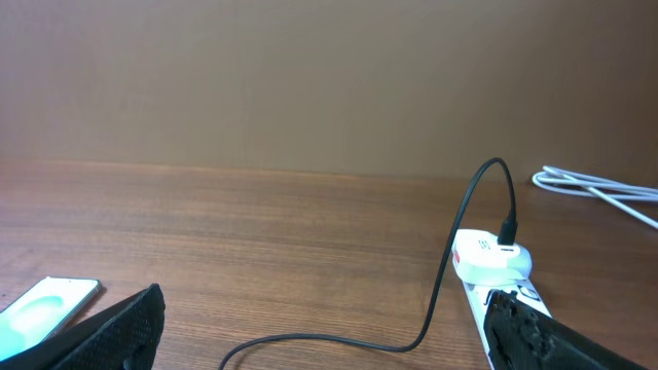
Say whether the charger @ (491, 261) is less than 40 cm from the pincer tips. (yes/no)
Answer: yes
teleop check: sideways distance from claw to the phone @ (42, 306) (cm)? A rough figure will do.
Answer: Roughly 28 cm to the left for the phone @ (42, 306).
How far is the phone @ (42, 306) from where the picture was taken (cm)? A rough figure will do.
Answer: Approximately 33 cm.
To aim straight at the phone @ (42, 306), how far up or down in the tool frame should the gripper travel (cm)? A rough figure will do.
Answer: The phone @ (42, 306) is 17 cm down.
